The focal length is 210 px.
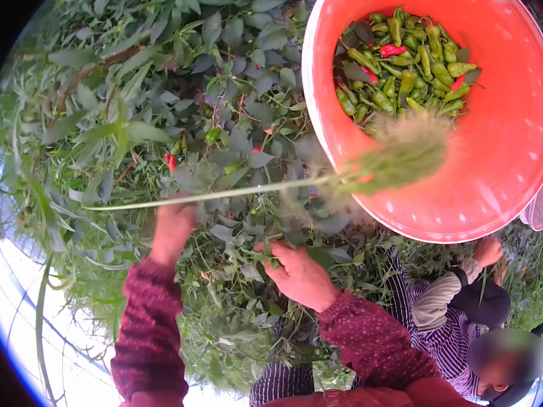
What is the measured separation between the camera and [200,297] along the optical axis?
59.9 cm

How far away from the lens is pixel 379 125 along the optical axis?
1.037 ft

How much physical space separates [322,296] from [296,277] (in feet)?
0.15

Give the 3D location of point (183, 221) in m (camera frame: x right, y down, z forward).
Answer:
(-0.132, 0.026, 0.292)

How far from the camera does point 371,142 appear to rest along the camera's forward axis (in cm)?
32.0

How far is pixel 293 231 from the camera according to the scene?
11.07 inches

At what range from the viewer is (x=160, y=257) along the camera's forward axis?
0.26 m

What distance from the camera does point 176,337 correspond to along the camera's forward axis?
25.8 cm

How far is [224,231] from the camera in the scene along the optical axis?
371mm

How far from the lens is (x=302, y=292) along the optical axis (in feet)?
0.85

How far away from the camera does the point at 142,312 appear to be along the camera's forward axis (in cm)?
22.4

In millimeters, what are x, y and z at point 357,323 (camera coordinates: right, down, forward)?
(106, 153, 219)

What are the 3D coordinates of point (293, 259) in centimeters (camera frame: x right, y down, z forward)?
(2.9, 7.5, 27.1)
